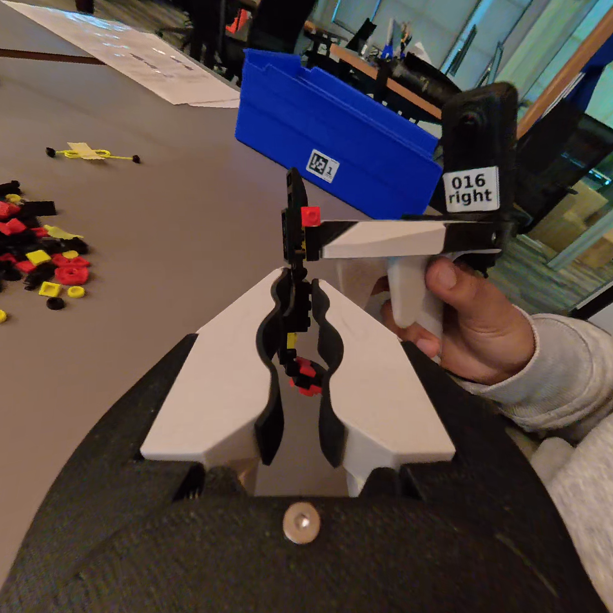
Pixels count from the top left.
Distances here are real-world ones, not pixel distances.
- I want to know how far the spot at pixel (381, 409) is from the spot at pixel (162, 416).
- about 5.0 cm
- Camera-to-spot at pixel (391, 189) range?
- about 42.3 cm
- Is the spot at pixel (162, 416) more in the foreground than the spot at pixel (275, 245)?
- yep
- Who's closer to the camera, the spot at pixel (381, 409) or the spot at pixel (524, 383)?
- the spot at pixel (381, 409)
- What's the depth to the spot at pixel (246, 412)?
- about 7.2 cm
- Find the distance between the spot at pixel (150, 118) and the camera.
- about 38.5 cm
